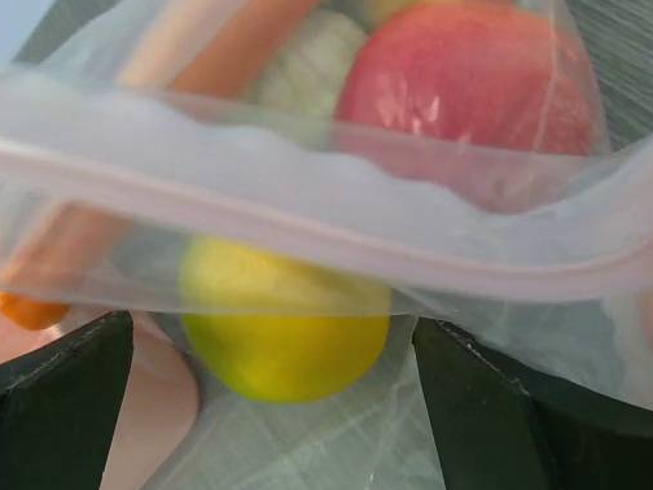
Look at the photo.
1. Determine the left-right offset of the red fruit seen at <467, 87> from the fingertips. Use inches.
Right: 2.0in
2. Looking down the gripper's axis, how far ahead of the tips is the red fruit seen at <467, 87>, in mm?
39mm
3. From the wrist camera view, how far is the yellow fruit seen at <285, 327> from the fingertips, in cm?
0.5cm
